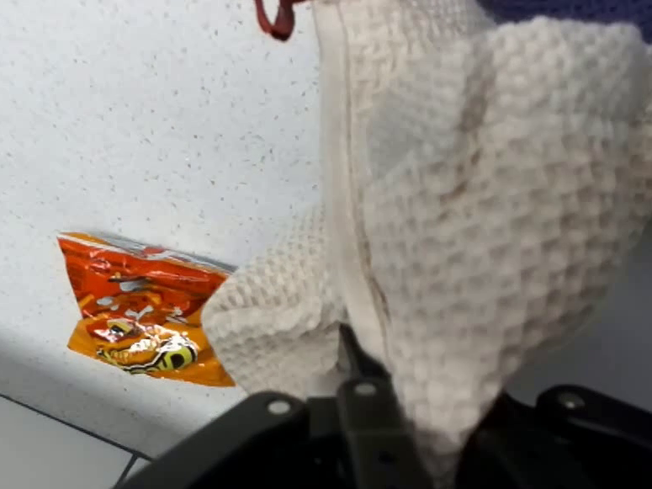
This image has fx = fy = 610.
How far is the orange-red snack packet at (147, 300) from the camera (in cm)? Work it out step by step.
Actual span: about 8.6 cm
Edge pixels: (136, 373), (156, 247)
Apparent span = sqrt((156 - 136)^2 + (373 - 247)^2) = 128 px
Depth = focal length * actual span / apparent span = 610 * 8.6 / 128 = 41.0 cm
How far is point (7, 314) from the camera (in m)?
0.491
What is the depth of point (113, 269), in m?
0.381
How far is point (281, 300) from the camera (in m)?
0.161
